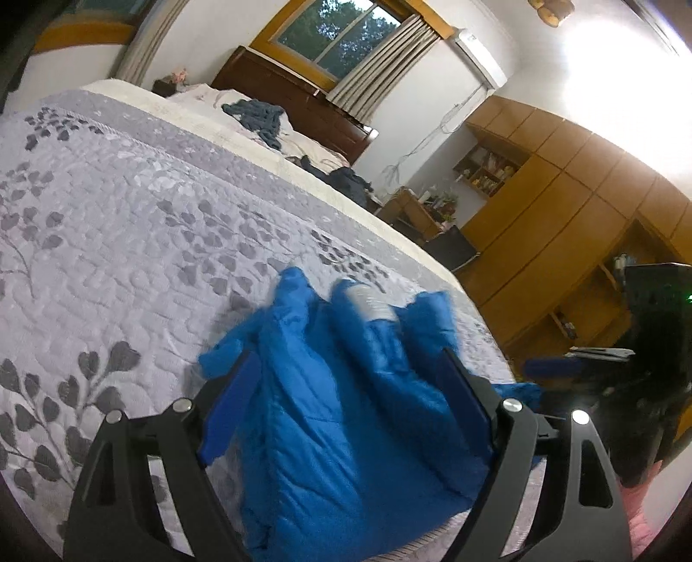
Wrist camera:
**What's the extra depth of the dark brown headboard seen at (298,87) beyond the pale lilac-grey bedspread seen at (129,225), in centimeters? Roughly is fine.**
189

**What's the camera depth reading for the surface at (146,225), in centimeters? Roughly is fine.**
21

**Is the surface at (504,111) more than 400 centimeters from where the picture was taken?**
Nope

